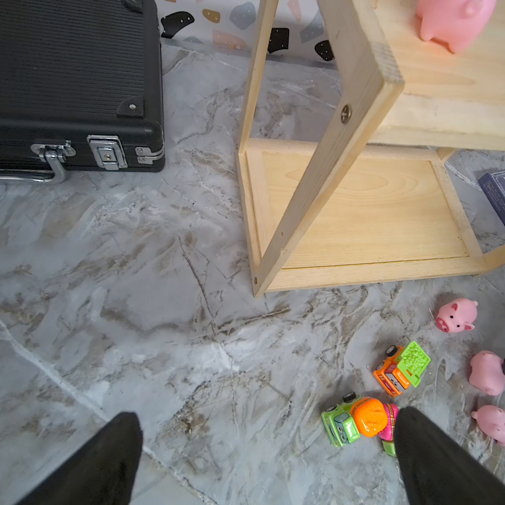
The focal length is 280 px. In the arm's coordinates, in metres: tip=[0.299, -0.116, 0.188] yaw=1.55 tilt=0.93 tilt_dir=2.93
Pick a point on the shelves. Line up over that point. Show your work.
Shelves: pixel (322, 175)
Spot straight below the gripper: (218, 412)
Gap right in the image ≈ 0.026 m
Gap up in the image ≈ 0.099 m
Image right, in the arm's axes = (cos(yaw), sin(yaw)) = (cos(1.55), sin(1.55)) = (0.021, 1.000)
Image up, in the arm's axes = (-sin(yaw), cos(yaw)) = (-1.000, 0.021)
Move = gap right × image right + gap up × image up = 0.026 × (0.021, 1.000) + 0.099 × (-1.000, 0.021) = (-0.098, 0.028) m
New position = tip + move = (0.299, -0.116) + (-0.098, 0.028) = (0.201, -0.088) m
Distance to move = √((-0.098)² + 0.028²) = 0.102 m
Lined up before moving (within 0.02 m)? 0.102 ≥ 0.02, so no
